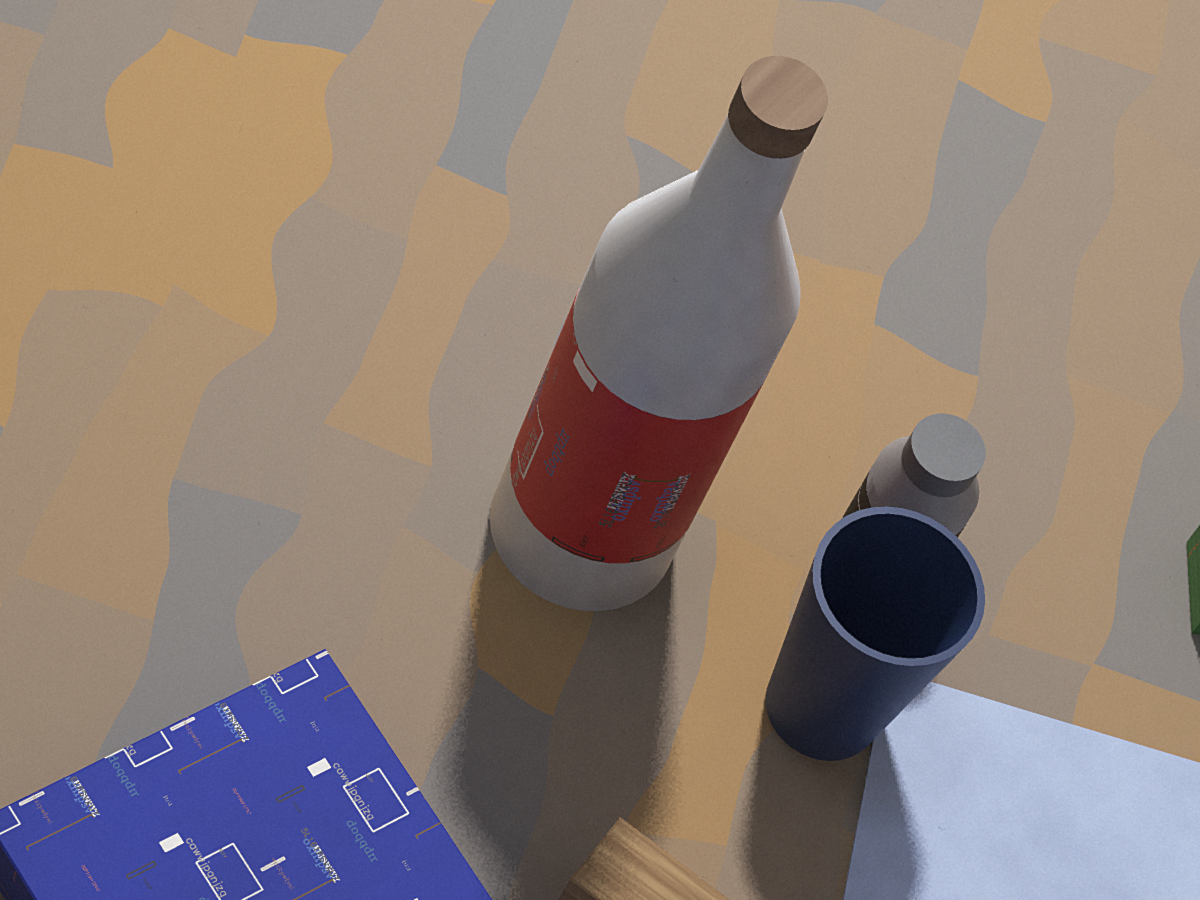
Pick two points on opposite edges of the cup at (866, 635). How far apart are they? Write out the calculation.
Actual size ≈ 6.2 cm
Opposite edges: (807, 577), (921, 689)
Size in pixels = √((921 - 807)² + (689 - 577)²) = 160 px
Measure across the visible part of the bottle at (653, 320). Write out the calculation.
Actual size ≈ 7.4 cm
Opposite edges: (581, 284), (765, 376)
Size in pixels = √((765 - 581)² + (376 - 284)²) = 206 px
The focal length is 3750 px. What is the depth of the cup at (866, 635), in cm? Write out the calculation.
Depth = focal length × actual size / size in pixels = 3750 × 6.2 / 160 = 145.3 cm
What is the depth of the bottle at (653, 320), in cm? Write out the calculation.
Depth = focal length × actual size / size in pixels = 3750 × 7.4 / 206 = 134.7 cm
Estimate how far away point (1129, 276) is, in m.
1.627
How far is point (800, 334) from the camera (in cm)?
157.2
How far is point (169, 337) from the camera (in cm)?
150.0
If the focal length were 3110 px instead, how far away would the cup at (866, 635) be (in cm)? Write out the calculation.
Depth = focal length × actual size / size in pixels = 3110 × 6.2 / 160 = 120.5 cm
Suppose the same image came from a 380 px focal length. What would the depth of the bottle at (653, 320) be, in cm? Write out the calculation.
Depth = focal length × actual size / size in pixels = 380 × 7.4 / 206 = 13.7 cm
